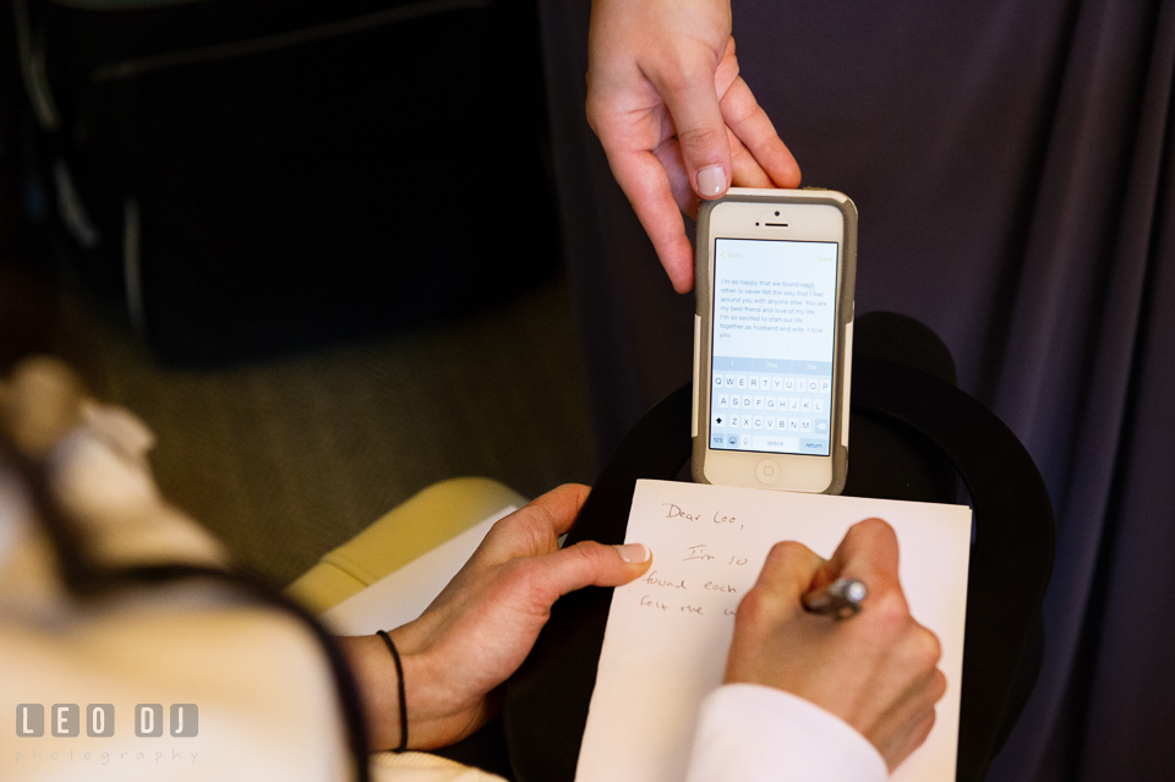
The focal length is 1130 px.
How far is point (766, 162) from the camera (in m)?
0.512
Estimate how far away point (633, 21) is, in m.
0.495
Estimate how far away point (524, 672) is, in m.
0.421
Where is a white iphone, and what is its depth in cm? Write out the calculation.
Position in the image: (774, 339)
Opposite edges: (769, 486), (779, 190)
Size in the image = √((779 − 769)² + (486 − 190)²) = 296 px
Real size ≈ 12.1 cm
Distance from the camera = focal length × real size ÷ size in the image = 1130 × 12.1 ÷ 296 = 46.2 cm
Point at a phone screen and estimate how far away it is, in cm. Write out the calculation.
Position in the image: (774, 346)
Opposite edges: (769, 452), (776, 241)
Size in the image = √((776 − 769)² + (452 − 241)²) = 211 px
Real size ≈ 8.6 cm
Distance from the camera = focal length × real size ÷ size in the image = 1130 × 8.6 ÷ 211 = 46.1 cm
